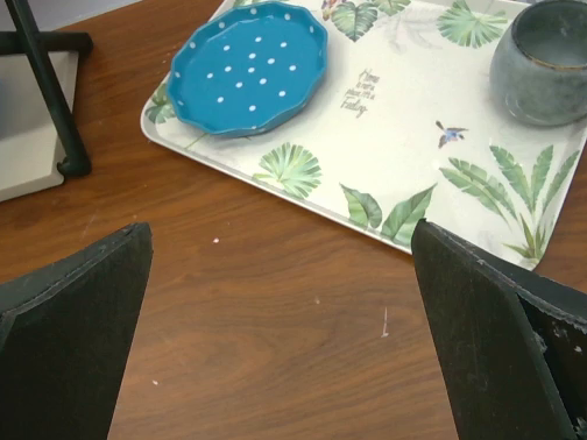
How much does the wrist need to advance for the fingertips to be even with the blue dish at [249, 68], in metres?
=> The blue dish at [249, 68] is 0.361 metres ahead.
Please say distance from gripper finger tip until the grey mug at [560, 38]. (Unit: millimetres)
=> 373 millimetres in a straight line.
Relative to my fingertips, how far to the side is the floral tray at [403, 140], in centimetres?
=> 11.9 centimetres right.
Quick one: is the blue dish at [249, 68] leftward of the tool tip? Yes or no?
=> Yes.
